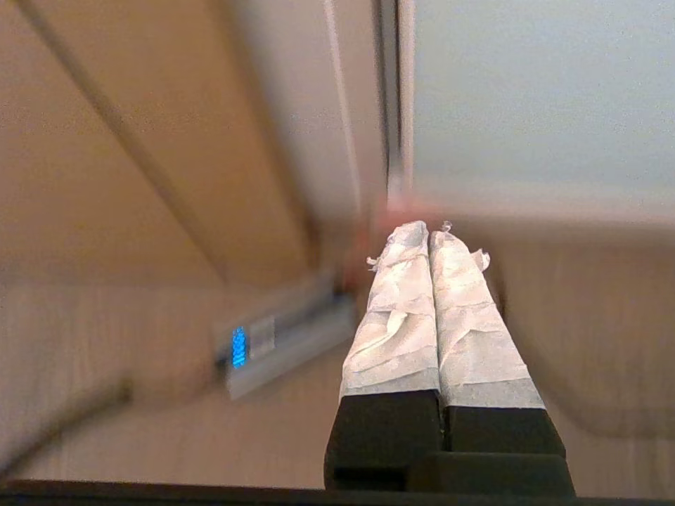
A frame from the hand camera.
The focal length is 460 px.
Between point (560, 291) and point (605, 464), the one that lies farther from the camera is point (560, 291).
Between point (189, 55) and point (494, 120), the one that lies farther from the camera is point (494, 120).
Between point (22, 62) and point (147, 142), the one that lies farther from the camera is point (147, 142).
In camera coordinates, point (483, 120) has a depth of 66.3 cm.
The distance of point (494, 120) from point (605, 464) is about 54.3 cm.
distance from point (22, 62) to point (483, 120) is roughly 55.8 cm
